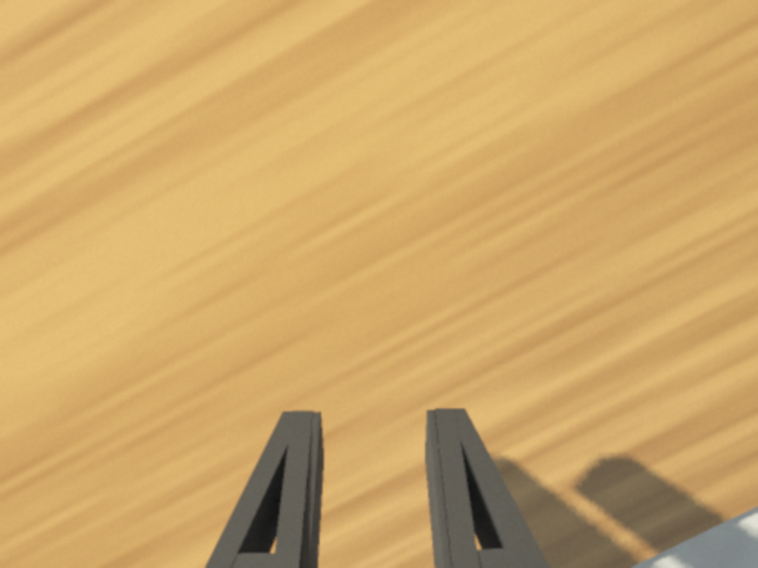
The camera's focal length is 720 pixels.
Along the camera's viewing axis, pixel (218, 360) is 12 cm out.
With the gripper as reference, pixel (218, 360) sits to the left.
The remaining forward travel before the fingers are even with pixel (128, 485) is 1 cm.
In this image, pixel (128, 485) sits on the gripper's left.
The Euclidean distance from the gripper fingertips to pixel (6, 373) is 6 cm.
